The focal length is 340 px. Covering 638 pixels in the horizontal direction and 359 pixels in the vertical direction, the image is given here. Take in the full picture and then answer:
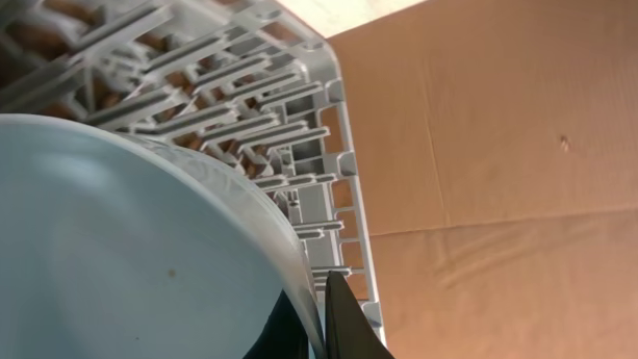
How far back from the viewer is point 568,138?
502 mm

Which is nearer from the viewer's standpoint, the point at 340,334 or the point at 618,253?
the point at 340,334

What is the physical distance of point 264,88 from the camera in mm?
359

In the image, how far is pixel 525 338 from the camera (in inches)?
21.56

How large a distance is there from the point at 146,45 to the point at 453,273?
1.857 feet

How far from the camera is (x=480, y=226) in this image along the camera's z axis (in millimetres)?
568

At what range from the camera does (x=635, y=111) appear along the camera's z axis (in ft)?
1.525

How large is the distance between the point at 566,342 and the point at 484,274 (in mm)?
149

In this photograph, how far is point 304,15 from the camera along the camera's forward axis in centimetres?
58.3

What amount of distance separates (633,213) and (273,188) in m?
0.507

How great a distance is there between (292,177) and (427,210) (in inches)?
11.98

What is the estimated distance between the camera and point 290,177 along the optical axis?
41.2cm

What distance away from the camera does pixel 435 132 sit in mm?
591

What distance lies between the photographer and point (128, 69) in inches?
10.01

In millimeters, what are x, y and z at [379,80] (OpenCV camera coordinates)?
(113, -186, 633)

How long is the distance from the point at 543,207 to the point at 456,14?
34.7 centimetres

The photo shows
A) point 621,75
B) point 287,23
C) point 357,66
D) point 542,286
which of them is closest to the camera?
point 287,23

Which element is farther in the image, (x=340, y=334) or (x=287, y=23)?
(x=287, y=23)

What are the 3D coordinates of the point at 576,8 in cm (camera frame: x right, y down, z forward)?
(37.6, -25.0, 48.7)

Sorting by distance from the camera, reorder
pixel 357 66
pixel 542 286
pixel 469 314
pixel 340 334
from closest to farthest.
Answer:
1. pixel 340 334
2. pixel 542 286
3. pixel 469 314
4. pixel 357 66

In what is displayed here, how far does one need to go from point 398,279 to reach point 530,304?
0.216 metres

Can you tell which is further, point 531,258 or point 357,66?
point 357,66

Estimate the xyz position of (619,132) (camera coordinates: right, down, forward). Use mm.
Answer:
(427, -67, 474)
